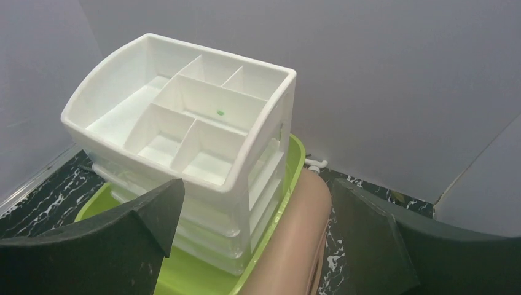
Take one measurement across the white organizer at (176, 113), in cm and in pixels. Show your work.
Physical size ≈ 30.2 cm
Edges: (81, 83), (281, 181)
Size in pixels = sqrt((281 - 81)^2 + (181 - 83)^2) = 223 px
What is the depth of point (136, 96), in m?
0.38
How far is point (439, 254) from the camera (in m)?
0.06
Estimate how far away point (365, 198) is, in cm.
10.7
